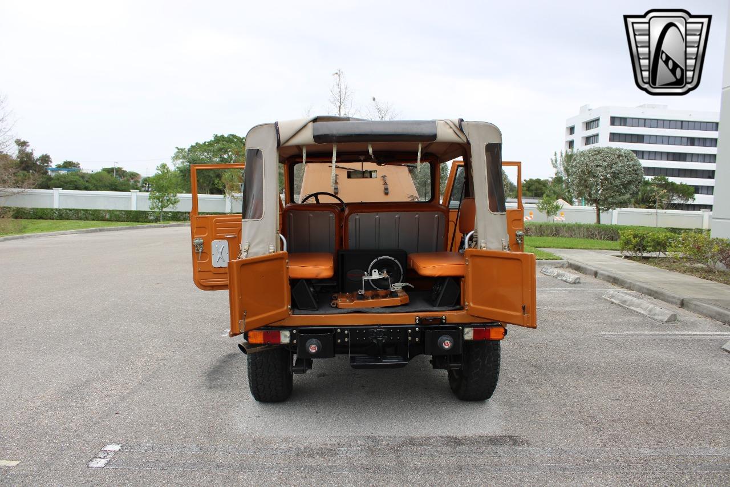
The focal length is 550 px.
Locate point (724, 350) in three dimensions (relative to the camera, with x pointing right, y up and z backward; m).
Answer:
(4.00, -1.19, -6.11)

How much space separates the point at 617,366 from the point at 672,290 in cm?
457

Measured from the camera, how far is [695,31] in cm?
812

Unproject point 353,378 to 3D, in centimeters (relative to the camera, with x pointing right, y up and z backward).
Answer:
(-10, -127, -518)

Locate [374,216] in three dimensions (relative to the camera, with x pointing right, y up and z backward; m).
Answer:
(0.09, 0.25, -5.21)

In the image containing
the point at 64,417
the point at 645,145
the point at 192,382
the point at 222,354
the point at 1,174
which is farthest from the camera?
the point at 645,145

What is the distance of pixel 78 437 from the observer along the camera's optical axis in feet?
12.4

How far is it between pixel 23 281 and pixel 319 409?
8.36 m

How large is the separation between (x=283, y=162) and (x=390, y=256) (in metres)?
1.91

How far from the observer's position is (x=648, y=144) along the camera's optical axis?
251ft

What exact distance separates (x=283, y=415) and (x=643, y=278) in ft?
29.1

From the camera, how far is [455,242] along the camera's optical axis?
5719mm

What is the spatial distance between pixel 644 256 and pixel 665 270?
9.93 ft

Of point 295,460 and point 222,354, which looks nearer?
point 295,460

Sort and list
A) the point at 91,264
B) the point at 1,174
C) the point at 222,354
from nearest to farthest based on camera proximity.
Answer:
1. the point at 222,354
2. the point at 91,264
3. the point at 1,174

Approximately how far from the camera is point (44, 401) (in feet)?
14.7

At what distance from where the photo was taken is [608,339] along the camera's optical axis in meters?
6.61

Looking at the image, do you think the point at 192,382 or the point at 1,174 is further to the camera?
the point at 1,174

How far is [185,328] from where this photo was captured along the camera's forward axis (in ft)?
23.0

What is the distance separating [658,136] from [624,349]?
268 ft

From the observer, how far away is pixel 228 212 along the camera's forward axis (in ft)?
118

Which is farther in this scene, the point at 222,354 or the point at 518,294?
the point at 222,354

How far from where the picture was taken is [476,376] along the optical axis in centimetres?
434
